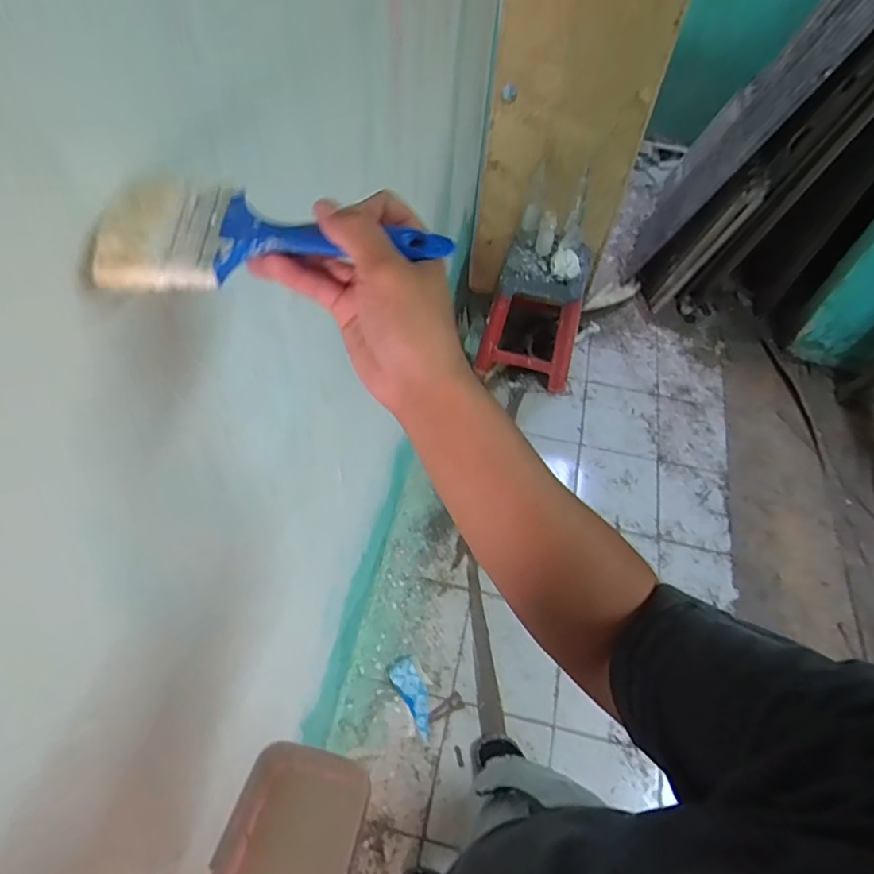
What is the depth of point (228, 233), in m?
0.307
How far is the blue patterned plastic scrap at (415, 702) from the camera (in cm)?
143.5
